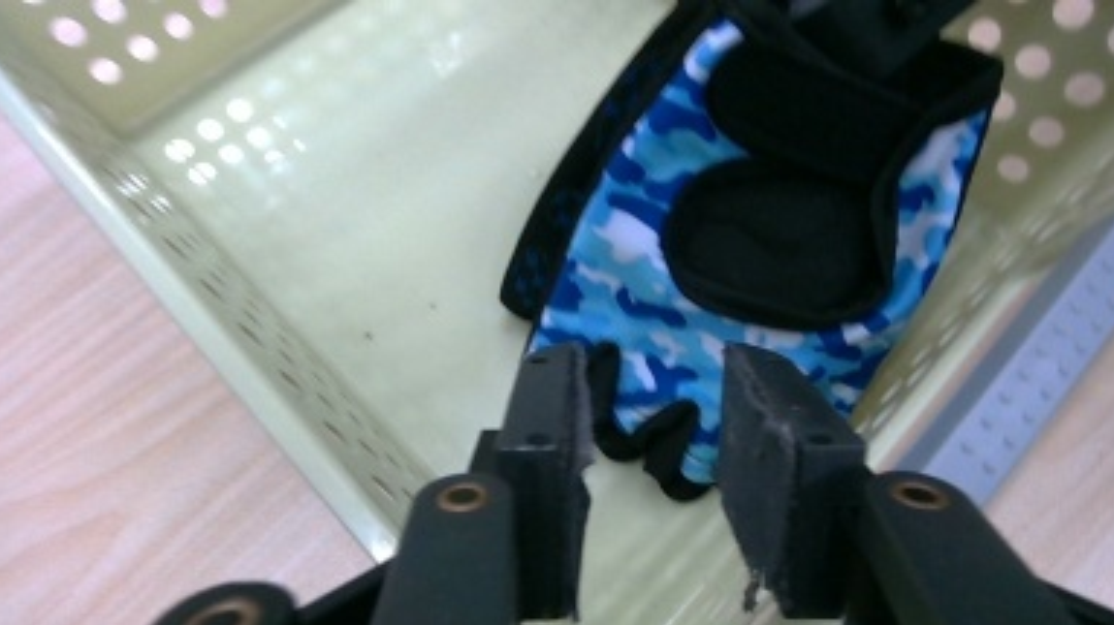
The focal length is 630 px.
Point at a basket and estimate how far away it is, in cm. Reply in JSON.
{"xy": [303, 146], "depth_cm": 23.7}
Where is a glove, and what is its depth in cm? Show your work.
Pixel: (748, 207)
Edge pixels: (603, 449), (845, 69)
Apparent size = sqrt((845 - 603)^2 + (449 - 69)^2) = 451 px
Real size ≈ 10.9 cm
Distance from the camera = focal length * real size / apparent size = 630 * 10.9 / 451 = 15.2 cm
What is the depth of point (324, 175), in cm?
23.1
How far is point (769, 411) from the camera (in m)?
0.08
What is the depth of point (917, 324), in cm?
19.6
